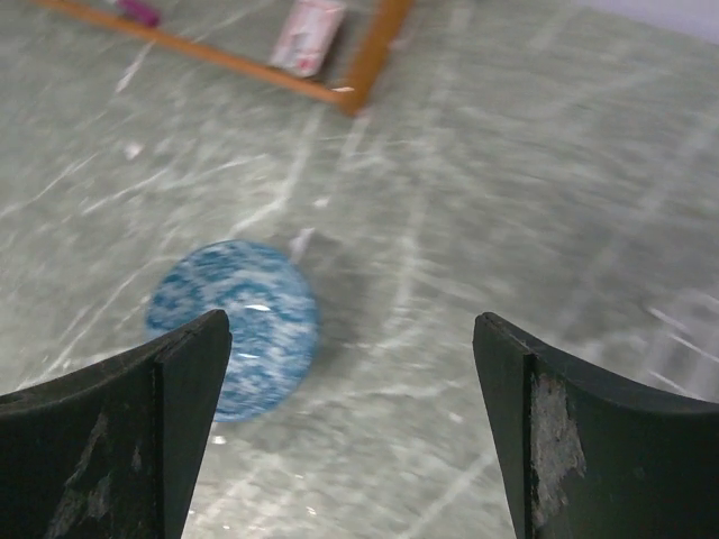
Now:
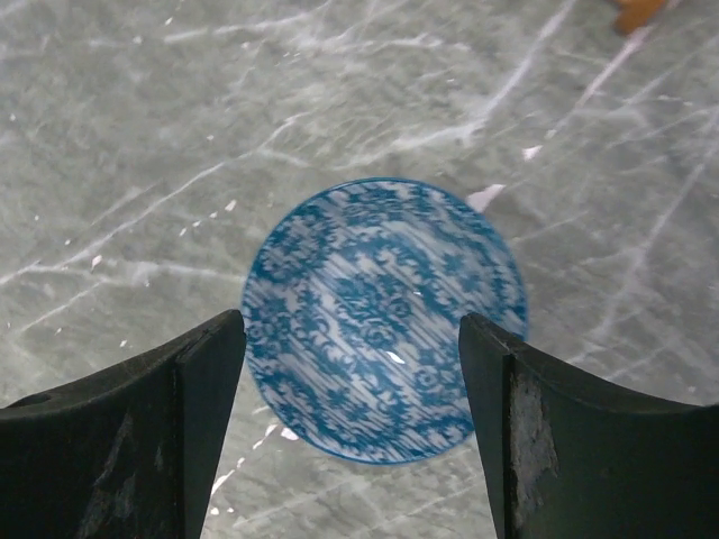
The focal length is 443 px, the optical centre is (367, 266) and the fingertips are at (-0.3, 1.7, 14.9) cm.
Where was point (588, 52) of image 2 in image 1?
[337, 133]
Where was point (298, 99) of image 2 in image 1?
[172, 220]
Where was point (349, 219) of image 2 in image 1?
[208, 278]
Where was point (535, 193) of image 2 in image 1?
[331, 226]
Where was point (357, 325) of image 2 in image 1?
[240, 346]
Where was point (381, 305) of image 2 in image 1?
[252, 329]
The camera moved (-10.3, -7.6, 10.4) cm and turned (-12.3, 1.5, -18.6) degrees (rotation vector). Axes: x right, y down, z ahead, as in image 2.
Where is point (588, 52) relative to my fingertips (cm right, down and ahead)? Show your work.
In image 1: (337, 133)
Lens distortion: small
Corrected for the turn = (337, 133) rotated by (12.3, -1.5, 18.6) degrees = (387, 17)
Disparity in x = 387 − 588 = -201 px
Pixels from centre = 387 − 367 = 20 px
Depth = (focal length × move right − pixels from centre × move ahead) / disparity = (443 × (-10.3) − 20 × 10.4) / (-201) = (-4562.9 − 208) / (-201) = -4770.9 / (-201) = 23.7 cm
Right of the camera ≈ 11.9 cm
Down from the camera ≈ -11.6 cm
Offset = (right, down, depth) − fingertips = (11.9, -11.6, 23.7) − (-0.3, 1.7, 14.9) = (12.2, -13.3, 8.8) cm
Between the fingers? no
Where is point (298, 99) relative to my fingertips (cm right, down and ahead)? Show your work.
In image 1: (172, 220)
Lens distortion: small
Corrected for the turn = (172, 220) rotated by (12.3, -1.5, 18.6) degrees = (188, 53)
Disparity in x = 188 − 298 = -110 px
Pixels from centre = 188 − 367 = -179 px
Depth = (focal length × move right − pixels from centre × move ahead) / disparity = (443 × (-10.3) − (-179) × 10.4) / (-110) = (-4562.9 − (-1861.6)) / (-110) = -2701.3 / (-110) = 24.6 cm
Right of the camera = (x − centre x) × depth / focal length = (298 − 367) × 24.6 / 443 = -3.8 cm
Down from the camera = (y − centre y) × depth / focal length = (99 − 266) × 24.6 / 443 = -9.3 cm
Offset = (right, down, depth) − fingertips = (-3.8, -9.3, 24.6) − (-0.3, 1.7, 14.9) = (-3.5, -11.0, 9.7) cm
Between the fingers? no
